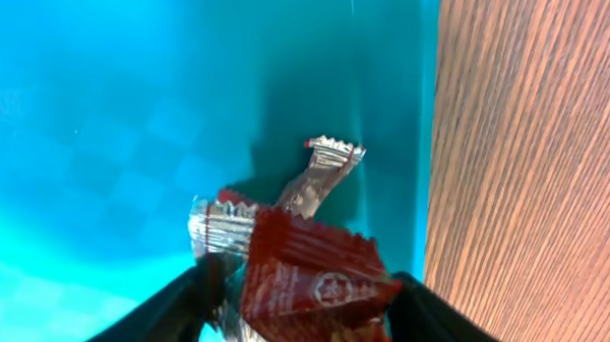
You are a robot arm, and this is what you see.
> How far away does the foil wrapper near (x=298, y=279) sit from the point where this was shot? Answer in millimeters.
~75 mm
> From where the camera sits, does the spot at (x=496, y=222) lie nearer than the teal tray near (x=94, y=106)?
no
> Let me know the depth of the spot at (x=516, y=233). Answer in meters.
~0.154 m
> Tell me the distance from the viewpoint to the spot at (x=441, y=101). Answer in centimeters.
~10.8 cm
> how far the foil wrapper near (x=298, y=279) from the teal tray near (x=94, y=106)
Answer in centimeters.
~6.7 cm
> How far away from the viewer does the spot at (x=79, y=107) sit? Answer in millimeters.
~81 mm
